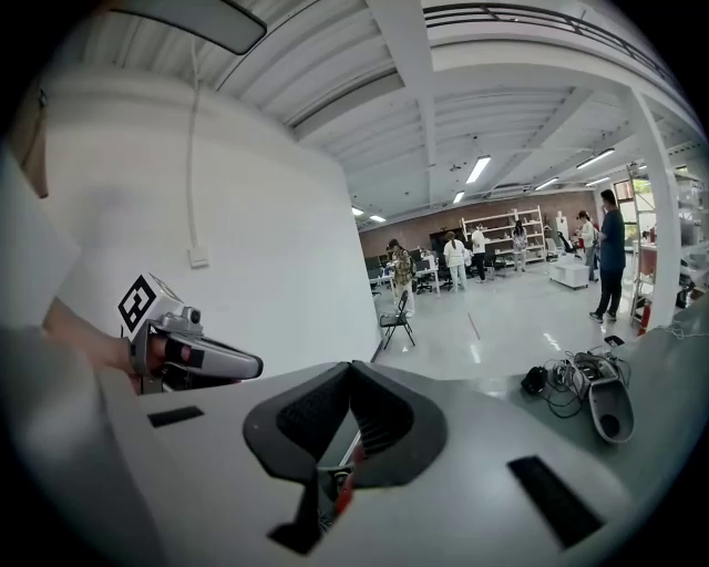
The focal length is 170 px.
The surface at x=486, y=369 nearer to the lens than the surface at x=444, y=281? yes
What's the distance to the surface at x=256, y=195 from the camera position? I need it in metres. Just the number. 0.95
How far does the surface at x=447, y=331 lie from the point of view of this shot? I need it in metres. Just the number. 2.44
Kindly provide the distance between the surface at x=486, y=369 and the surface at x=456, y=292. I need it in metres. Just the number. 2.89
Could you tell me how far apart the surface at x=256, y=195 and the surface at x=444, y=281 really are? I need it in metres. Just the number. 5.26
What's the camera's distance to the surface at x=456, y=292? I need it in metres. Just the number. 3.97
